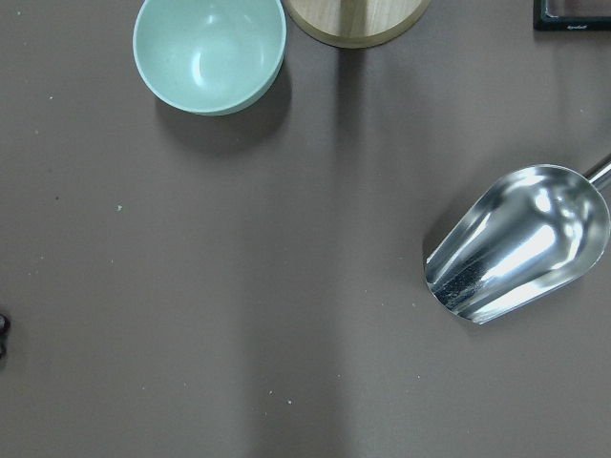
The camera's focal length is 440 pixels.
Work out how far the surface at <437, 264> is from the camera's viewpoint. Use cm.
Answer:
37.5
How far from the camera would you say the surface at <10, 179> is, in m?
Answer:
0.450
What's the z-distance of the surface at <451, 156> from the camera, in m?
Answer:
0.396
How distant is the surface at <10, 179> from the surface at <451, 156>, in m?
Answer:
0.436
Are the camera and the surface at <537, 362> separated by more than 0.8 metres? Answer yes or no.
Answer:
No.
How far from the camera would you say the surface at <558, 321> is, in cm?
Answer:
37.6
